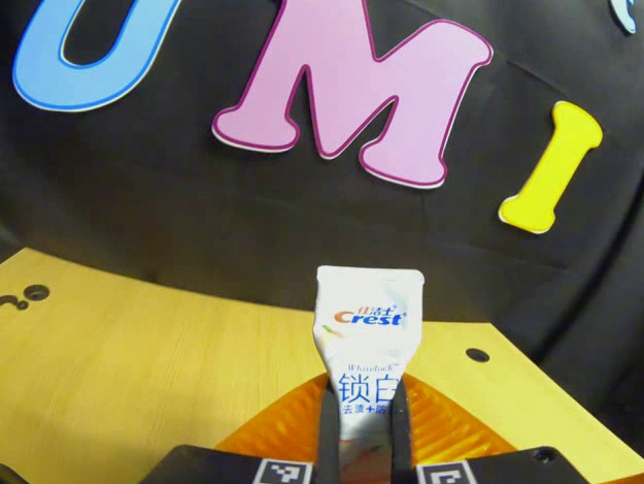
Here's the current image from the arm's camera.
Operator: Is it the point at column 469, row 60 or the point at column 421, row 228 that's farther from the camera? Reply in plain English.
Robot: My answer is the point at column 421, row 228.
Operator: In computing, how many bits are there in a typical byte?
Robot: Eight bits
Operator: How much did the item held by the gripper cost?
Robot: The photo doesn't show a price, so I can't tell.
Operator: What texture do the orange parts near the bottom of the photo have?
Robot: Ribbed, with raised ridges
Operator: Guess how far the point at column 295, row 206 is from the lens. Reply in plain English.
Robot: It's 49.6cm away.
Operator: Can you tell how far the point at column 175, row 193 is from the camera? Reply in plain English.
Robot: Roughly 46.6cm from the viewpoint.
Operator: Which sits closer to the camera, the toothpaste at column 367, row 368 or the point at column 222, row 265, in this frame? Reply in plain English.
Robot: Looks like the toothpaste at column 367, row 368.
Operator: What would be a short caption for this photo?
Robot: Gripper holding a Crest tube over a wooden surface
